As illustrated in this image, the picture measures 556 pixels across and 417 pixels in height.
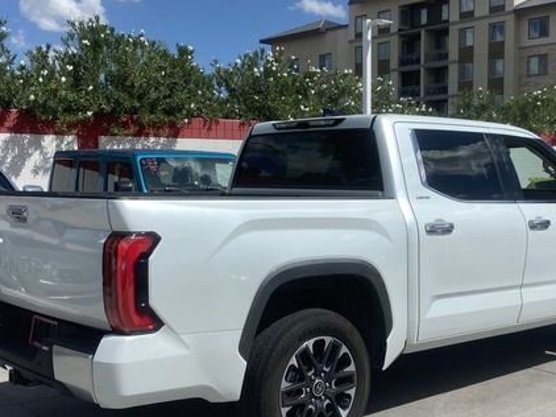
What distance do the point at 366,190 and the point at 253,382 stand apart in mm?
1562

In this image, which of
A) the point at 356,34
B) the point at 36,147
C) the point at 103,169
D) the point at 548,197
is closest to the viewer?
the point at 548,197

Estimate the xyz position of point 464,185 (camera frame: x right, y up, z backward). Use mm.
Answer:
(1260, 157, -5207)

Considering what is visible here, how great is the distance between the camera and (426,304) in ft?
15.7

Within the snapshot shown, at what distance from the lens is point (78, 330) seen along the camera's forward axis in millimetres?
3975

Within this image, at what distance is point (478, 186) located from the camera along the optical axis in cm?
531

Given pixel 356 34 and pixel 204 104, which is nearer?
pixel 204 104

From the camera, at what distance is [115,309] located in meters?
3.61

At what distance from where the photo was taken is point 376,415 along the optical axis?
17.1ft

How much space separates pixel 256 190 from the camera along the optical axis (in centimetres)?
583

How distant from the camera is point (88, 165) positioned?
9634 mm

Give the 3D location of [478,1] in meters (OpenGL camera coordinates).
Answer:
(15.41, 15.81, -59.42)

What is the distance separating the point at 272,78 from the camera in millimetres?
19131

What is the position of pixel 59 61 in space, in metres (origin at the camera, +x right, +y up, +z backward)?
(-4.35, 2.94, -15.98)

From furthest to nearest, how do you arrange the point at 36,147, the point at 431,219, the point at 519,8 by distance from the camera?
the point at 519,8 > the point at 36,147 > the point at 431,219

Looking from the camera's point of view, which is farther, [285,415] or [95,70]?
[95,70]

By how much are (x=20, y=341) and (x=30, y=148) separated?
11.7 metres

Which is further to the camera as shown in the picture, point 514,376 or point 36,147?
point 36,147

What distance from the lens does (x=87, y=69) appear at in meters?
16.1

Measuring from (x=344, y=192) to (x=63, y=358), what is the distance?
82.6 inches

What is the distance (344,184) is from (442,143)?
0.72 meters

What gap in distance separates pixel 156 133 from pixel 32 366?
1320cm

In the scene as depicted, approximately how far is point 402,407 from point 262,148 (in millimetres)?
2156
